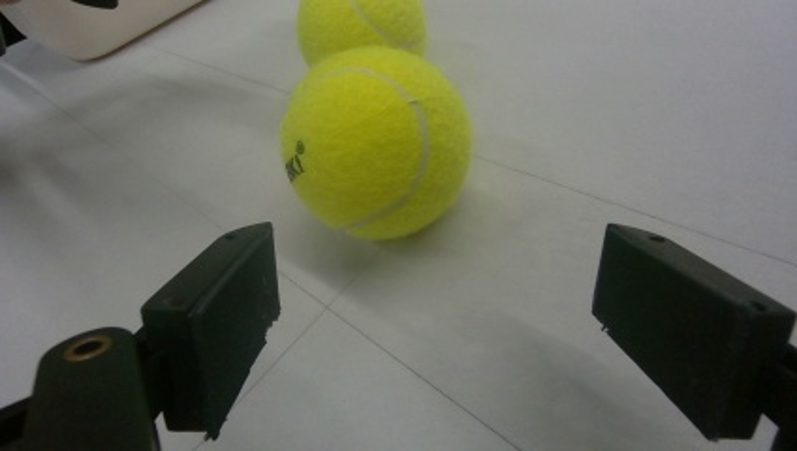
(1) I'm wondering whether the fuzzy yellow-green tennis ball located at (x=375, y=124) is less wide than 30 millimeters.
[A] No
[B] Yes
Solution: [A] No
(2) What's the z-distance of the fuzzy yellow-green tennis ball located at (x=375, y=124) from the camera?
[A] 116 millimeters
[B] 211 millimeters
Solution: [A] 116 millimeters
